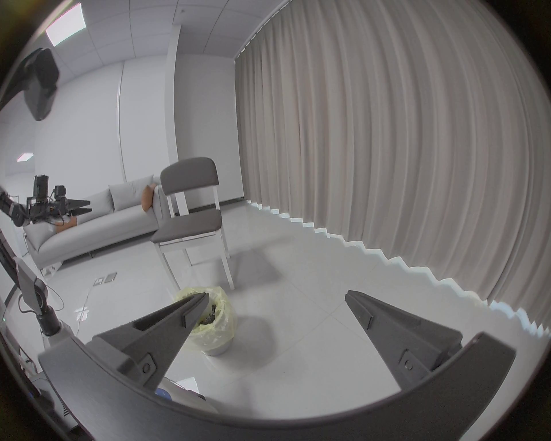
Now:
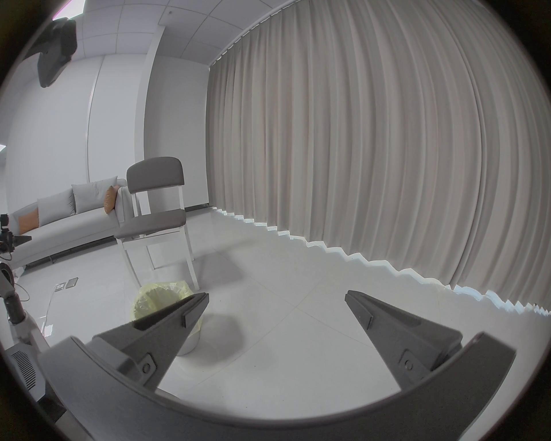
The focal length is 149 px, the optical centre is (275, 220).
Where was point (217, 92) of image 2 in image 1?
[245, 85]
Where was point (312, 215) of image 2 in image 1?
[351, 213]
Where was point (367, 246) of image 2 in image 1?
[410, 250]
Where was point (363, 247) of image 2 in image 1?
[404, 251]
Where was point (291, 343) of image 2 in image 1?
[322, 353]
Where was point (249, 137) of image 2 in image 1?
[283, 130]
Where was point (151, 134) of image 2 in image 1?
[183, 132]
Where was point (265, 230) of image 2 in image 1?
[301, 226]
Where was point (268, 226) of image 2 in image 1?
[304, 223]
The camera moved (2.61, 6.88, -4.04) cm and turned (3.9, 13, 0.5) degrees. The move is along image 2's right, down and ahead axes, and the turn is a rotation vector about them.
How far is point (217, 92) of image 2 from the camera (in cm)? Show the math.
In image 1: (245, 85)
Lens distortion: too large to triangulate
Depth ~ 193.7 cm
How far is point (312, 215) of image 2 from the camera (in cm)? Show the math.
In image 1: (351, 213)
Lens distortion: too large to triangulate
Depth ~ 131.6 cm
